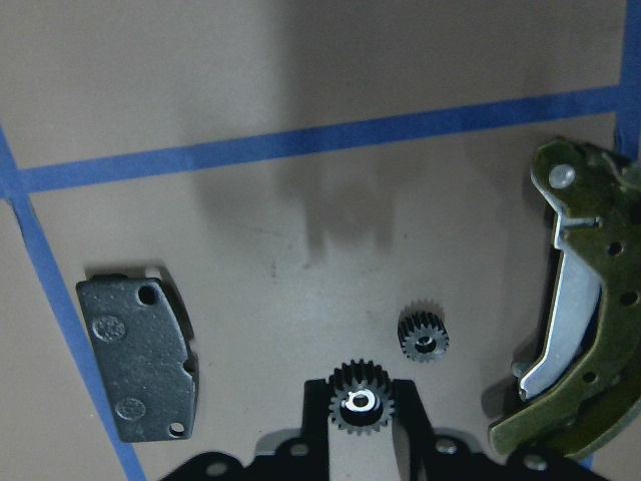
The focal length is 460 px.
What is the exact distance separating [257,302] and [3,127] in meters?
0.119

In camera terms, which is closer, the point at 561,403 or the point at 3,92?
the point at 3,92

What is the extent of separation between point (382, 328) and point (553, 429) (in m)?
0.096

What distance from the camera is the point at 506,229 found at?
0.196m

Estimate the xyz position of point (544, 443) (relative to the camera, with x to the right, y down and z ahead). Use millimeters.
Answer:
(106, 96, 222)

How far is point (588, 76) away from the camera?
172 millimetres

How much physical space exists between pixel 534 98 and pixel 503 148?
2.1 cm

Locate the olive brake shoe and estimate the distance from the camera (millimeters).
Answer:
(576,321), 201 millimeters

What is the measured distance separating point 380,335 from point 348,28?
131 mm

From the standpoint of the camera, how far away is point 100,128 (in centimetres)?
17.4

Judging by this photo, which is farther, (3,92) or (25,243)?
(25,243)

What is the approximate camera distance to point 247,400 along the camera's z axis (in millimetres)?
229

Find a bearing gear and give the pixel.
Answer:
[362,405]

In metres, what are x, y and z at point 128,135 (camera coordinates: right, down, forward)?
(-0.073, -0.040, 0.175)

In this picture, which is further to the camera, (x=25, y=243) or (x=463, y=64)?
(x=25, y=243)

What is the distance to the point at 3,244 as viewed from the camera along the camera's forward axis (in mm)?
191

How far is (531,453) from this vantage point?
10.8 centimetres

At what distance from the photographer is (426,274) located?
0.204 meters

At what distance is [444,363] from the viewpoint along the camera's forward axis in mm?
224
